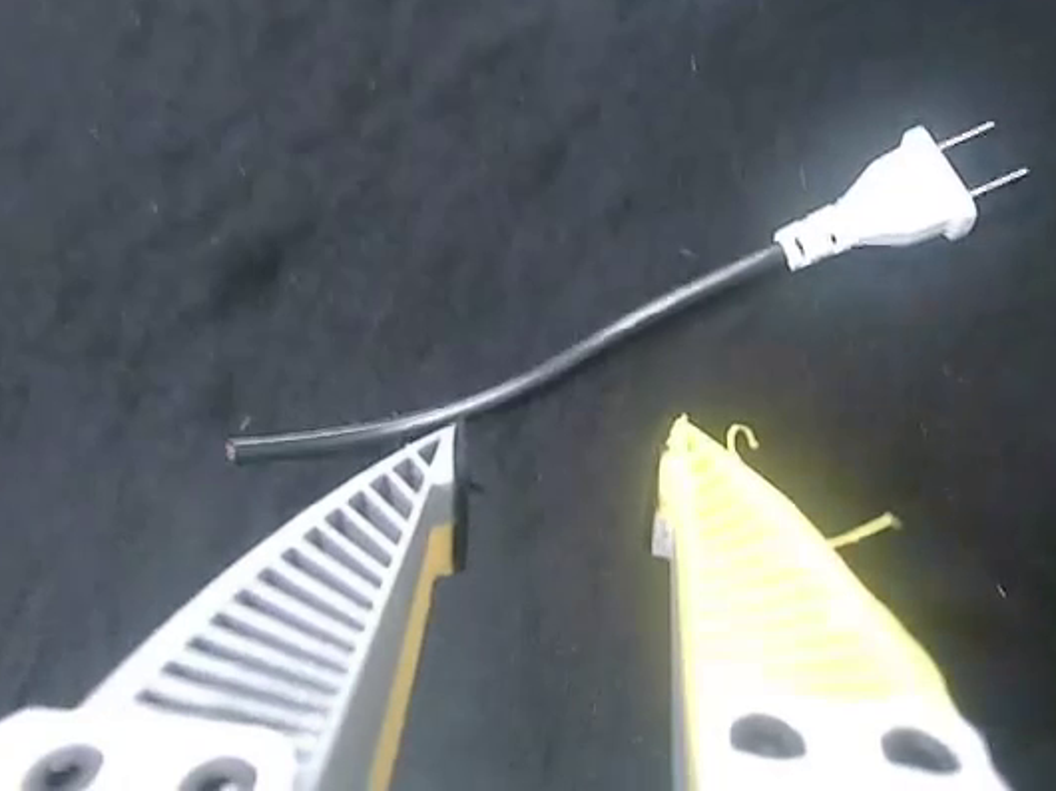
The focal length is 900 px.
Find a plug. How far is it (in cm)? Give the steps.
Location: (911, 198)
Edges: (869, 166), (926, 240)
Size in the image = sqrt((926 - 869)**2 + (240 - 166)**2) = 93 px
Actual size ~ 2.0 cm
Distance = focal length * actual size / size in the image = 900 * 2.0 / 93 = 19.4 cm
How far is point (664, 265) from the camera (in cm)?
20.3
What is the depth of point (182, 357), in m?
0.218
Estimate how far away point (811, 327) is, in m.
0.194
